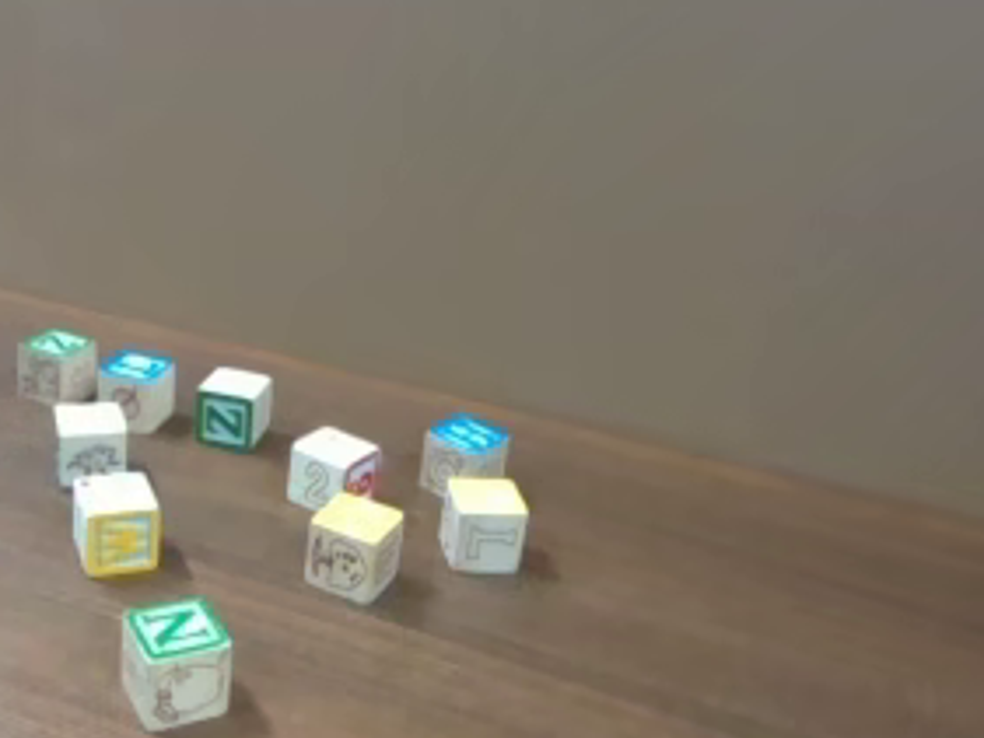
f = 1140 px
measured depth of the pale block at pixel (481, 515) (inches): 19
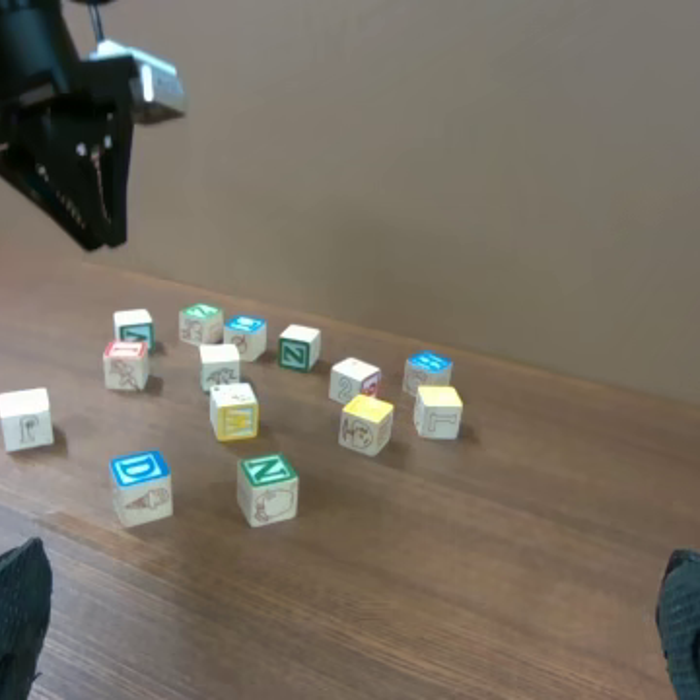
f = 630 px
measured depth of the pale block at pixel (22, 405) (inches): 17
